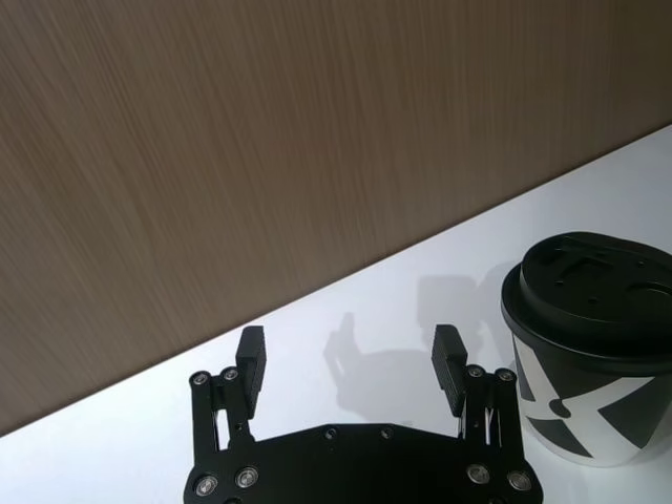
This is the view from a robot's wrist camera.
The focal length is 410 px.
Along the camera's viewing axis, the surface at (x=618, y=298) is 7.1in out.
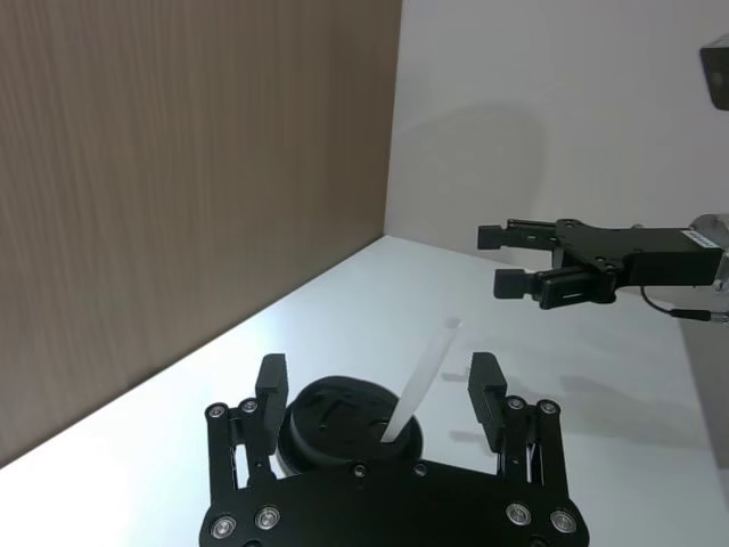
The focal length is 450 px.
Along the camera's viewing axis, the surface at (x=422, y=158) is 31.0in out.
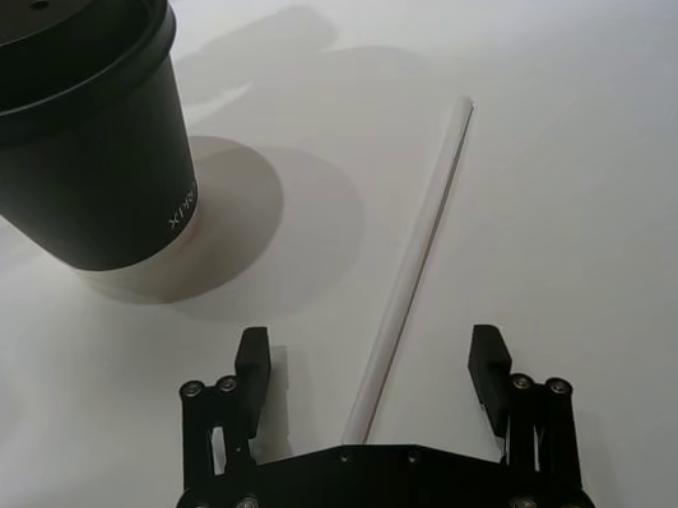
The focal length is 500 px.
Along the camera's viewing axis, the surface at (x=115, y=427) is 6.7in out.
